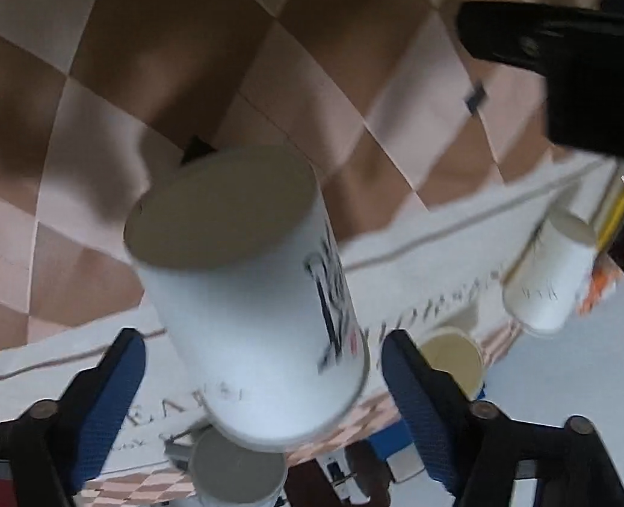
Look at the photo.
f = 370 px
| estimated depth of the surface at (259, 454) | 27.0 cm |
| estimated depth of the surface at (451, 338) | 32.0 cm |
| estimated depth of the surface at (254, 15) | 9.3 cm |
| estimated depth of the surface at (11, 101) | 7.6 cm |
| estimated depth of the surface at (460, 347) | 31.4 cm |
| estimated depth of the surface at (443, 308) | 29.6 cm |
